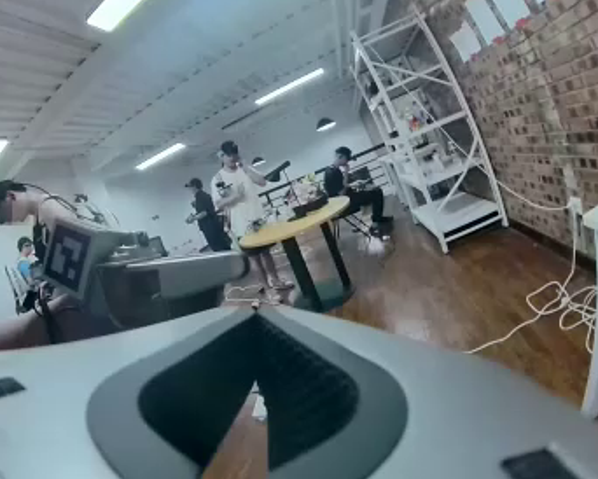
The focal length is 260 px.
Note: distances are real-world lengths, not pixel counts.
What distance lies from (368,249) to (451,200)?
3.324ft

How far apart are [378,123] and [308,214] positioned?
1.468 meters

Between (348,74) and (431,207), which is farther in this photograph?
(348,74)

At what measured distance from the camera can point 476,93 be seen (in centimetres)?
157.1

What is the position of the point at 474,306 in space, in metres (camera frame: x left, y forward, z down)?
(-1.006, 1.464, 0.423)

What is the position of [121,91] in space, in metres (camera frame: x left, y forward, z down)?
(2.215, 2.483, -1.762)

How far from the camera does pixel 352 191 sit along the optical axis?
3.214 m

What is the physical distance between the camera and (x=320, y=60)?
3670 millimetres

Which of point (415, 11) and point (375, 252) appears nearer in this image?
point (415, 11)

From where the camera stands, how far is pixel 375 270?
243.5 cm

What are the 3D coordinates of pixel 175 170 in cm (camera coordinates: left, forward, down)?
(234.0, 455.1, -124.7)

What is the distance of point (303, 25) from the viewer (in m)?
2.580

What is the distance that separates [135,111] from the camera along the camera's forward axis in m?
3.174

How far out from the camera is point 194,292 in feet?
0.711

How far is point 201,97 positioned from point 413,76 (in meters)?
2.750

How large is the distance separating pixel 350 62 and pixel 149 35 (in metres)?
3.275

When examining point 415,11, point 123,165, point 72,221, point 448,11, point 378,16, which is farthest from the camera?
point 123,165

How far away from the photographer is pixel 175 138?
165.88 inches

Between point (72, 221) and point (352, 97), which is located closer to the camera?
point (72, 221)

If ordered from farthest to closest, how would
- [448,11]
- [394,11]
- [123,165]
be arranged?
[123,165] → [394,11] → [448,11]

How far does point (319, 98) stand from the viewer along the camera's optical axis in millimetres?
4235

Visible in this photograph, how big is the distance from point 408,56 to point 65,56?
3517 mm

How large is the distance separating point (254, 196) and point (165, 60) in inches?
78.00
